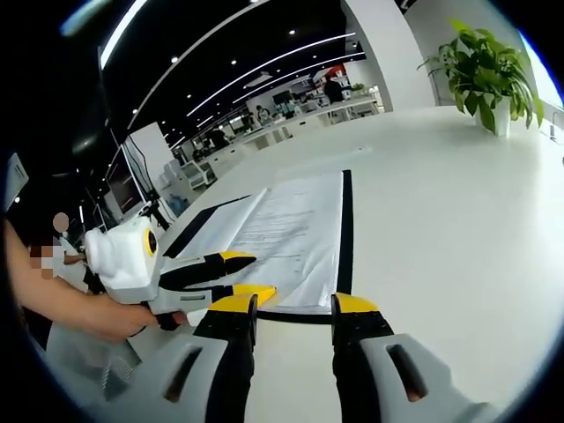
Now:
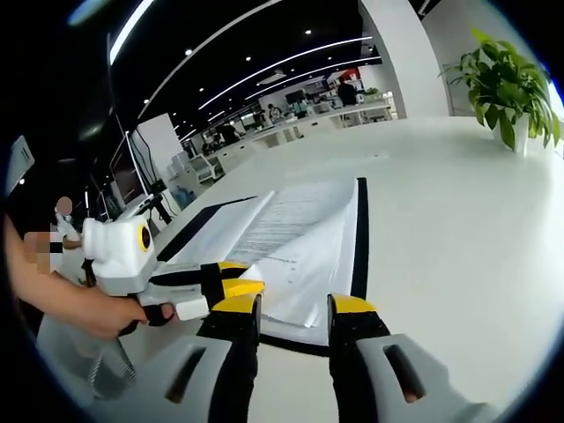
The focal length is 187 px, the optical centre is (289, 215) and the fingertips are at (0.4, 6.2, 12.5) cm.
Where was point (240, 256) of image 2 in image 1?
[239, 247]
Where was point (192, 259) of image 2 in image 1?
[195, 256]
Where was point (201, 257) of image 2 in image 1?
[202, 254]
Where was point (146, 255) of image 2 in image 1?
[153, 259]
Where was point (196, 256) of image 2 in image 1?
[198, 253]
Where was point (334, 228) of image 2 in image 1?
[322, 217]
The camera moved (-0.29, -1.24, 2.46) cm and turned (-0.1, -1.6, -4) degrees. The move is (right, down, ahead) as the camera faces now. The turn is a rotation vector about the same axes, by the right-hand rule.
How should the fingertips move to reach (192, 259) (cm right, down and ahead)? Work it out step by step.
Same point in image 1: (195, 256)
Lens distortion: large, but it has little effect on this depth
Without the rotation = (195, 256) rotated by (0.1, 1.6, 4) degrees = (199, 249)
Shift in y = 249 - 259 = -10 px
Pixels from centre = 249 - 215 = 34 px
Depth = (focal length × move down - pixels from centre × move ahead) / shift = (187 × (-1.24) - 34 × 2.46) / (-10) = (-231.88 - 83.64) / (-10) = -315.52 / (-10) = 31.6 cm
Right of the camera ≈ -18.6 cm
Down from the camera ≈ 8.4 cm
From the fingertips = (right, down, depth) - fingertips = (-18.6, 8.4, 31.6) - (0.4, 6.2, 12.5) = (-19.0, 2.2, 19.1) cm
Between the fingers? no
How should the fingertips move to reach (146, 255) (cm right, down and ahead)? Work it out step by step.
Same point in image 1: (153, 259)
Lens distortion: too large to triangulate
Depth by eye ≈ 14.4 cm
Right of the camera ≈ -14.4 cm
Down from the camera ≈ 4.0 cm
From the fingertips = (right, down, depth) - fingertips = (-14.4, 4.0, 14.4) - (0.4, 6.2, 12.5) = (-14.8, -2.2, 1.9) cm
Between the fingers? no
